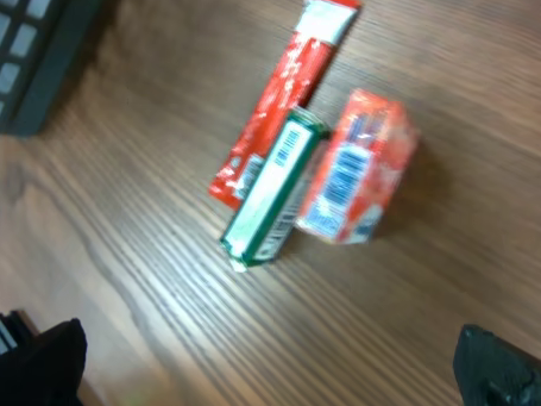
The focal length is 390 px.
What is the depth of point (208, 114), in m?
0.29
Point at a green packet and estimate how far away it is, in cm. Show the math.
Location: (262, 224)
Edges: (236, 269), (318, 119)
Size in pixels = sqrt((318 - 236)**2 + (269 - 119)**2) = 171 px
Actual size ~ 10.3 cm
Distance from the camera = focal length * actual size / size in pixels = 390 * 10.3 / 171 = 23.5 cm
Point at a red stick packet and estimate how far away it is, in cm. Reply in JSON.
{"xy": [329, 12], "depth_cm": 24.1}
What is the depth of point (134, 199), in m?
0.32
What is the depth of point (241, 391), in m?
0.27
